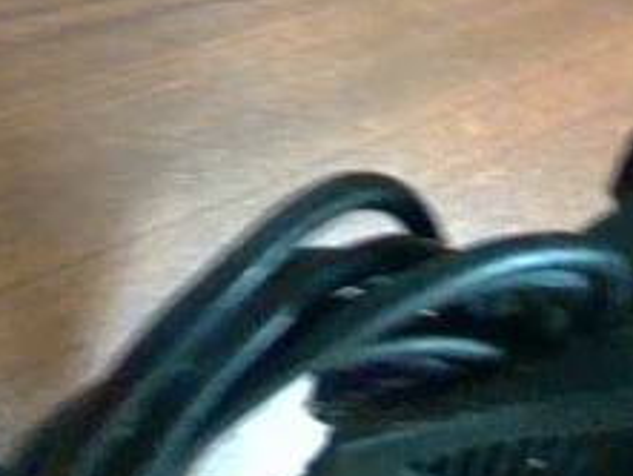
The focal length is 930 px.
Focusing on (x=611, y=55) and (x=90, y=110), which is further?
(x=611, y=55)

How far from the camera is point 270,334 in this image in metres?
0.148

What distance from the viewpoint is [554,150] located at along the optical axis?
0.453 metres

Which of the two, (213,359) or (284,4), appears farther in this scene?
(284,4)

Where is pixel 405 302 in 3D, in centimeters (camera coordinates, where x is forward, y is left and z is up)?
(15.1, -1.4, -1.0)

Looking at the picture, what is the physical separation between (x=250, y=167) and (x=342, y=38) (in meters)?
0.071

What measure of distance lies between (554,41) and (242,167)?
0.645 ft

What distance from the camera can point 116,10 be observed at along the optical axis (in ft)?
1.011

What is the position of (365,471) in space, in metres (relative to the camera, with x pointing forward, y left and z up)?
(0.164, -0.008, -0.041)

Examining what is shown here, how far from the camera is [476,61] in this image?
1.379 feet

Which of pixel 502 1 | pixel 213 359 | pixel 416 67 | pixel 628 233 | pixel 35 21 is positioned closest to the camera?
pixel 213 359

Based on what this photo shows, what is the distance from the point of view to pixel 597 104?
0.476 m

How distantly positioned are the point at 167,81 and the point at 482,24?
0.168 meters

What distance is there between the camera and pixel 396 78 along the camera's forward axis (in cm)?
38.9

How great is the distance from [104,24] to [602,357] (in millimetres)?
207

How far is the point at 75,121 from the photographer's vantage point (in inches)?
11.67

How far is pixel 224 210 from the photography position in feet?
1.086

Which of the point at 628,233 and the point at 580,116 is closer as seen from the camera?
the point at 628,233

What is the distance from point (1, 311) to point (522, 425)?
176mm

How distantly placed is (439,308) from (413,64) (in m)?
0.253

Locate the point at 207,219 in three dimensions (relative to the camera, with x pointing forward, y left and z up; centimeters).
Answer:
(32.6, 3.9, 0.6)

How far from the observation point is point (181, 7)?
325mm

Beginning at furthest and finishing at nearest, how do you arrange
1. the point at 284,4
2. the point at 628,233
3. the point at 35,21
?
the point at 284,4 > the point at 35,21 > the point at 628,233
